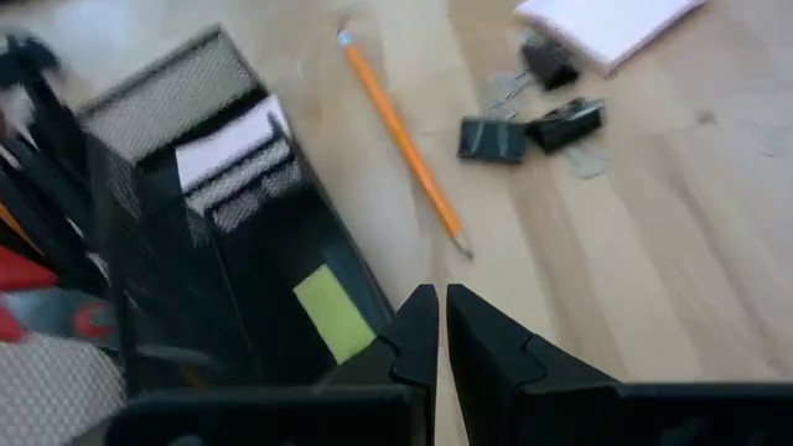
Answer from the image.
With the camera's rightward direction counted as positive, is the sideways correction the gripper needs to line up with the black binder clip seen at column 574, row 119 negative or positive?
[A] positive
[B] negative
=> A
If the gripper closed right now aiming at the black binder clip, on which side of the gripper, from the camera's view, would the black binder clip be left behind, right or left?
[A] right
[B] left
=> A
